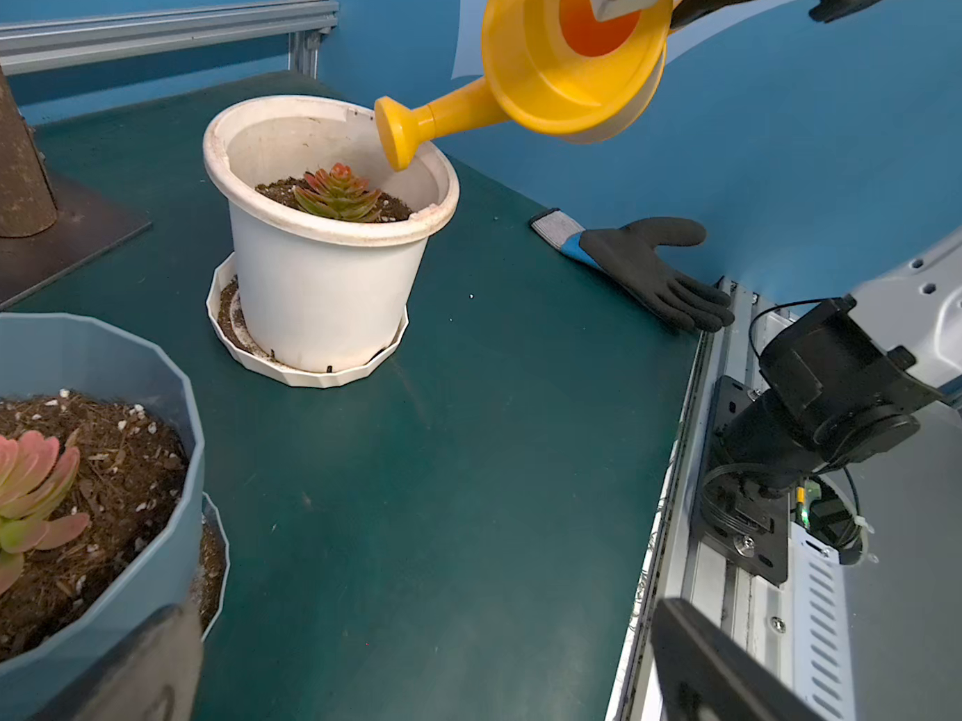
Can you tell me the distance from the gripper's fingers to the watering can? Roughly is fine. Approx. 10 inches
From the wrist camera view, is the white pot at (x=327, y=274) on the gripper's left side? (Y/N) Y
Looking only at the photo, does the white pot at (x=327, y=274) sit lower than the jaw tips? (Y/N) N
